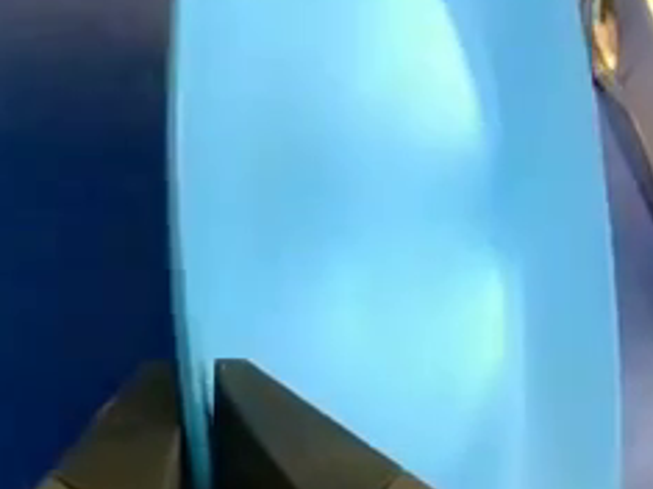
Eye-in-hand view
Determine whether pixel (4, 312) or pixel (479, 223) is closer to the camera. pixel (4, 312)
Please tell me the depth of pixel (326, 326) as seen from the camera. 161 millimetres
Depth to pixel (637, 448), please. 350 millimetres
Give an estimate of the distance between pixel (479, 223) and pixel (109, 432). 148 millimetres
